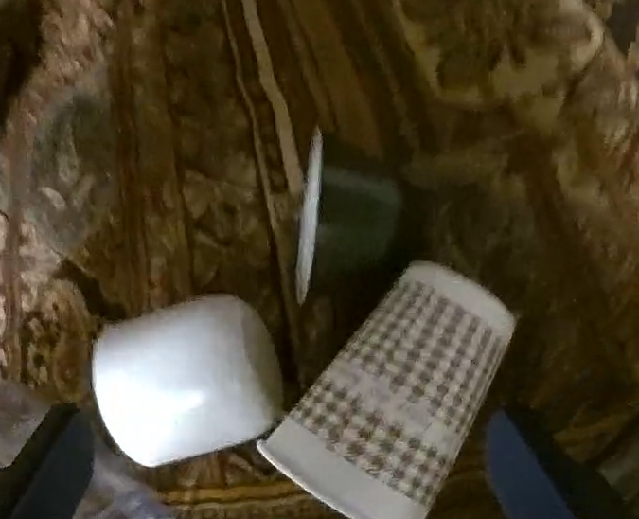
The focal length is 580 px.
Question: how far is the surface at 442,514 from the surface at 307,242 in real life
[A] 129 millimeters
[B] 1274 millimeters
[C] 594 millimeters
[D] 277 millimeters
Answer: [A] 129 millimeters

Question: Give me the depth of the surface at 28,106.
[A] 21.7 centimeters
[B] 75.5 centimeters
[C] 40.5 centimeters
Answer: [C] 40.5 centimeters

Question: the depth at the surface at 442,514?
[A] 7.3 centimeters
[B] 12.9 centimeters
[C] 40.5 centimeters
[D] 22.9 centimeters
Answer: [D] 22.9 centimeters

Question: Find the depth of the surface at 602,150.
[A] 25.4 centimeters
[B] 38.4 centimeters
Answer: [A] 25.4 centimeters

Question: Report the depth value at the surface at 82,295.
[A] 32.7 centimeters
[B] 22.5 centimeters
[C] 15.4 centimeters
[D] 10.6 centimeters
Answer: [A] 32.7 centimeters

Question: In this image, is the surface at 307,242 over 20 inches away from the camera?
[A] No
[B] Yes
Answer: [A] No

